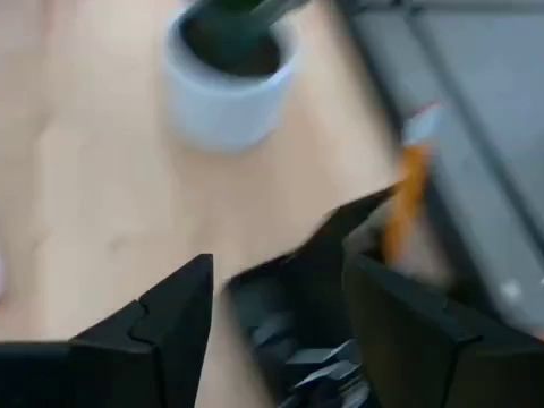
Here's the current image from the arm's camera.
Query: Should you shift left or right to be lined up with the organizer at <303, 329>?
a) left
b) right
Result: b
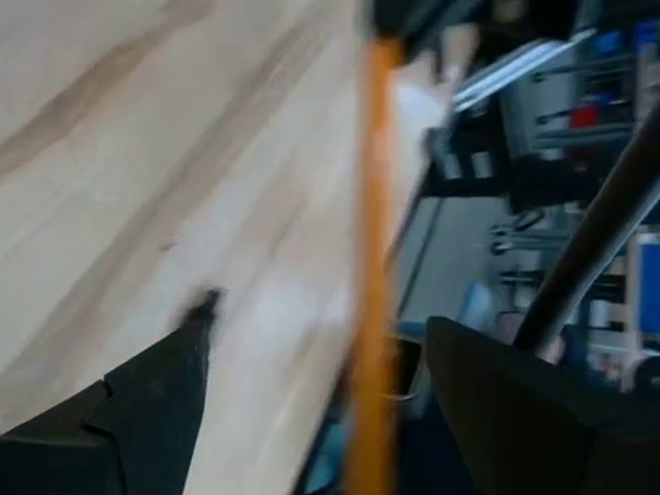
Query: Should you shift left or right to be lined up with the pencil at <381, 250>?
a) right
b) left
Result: a
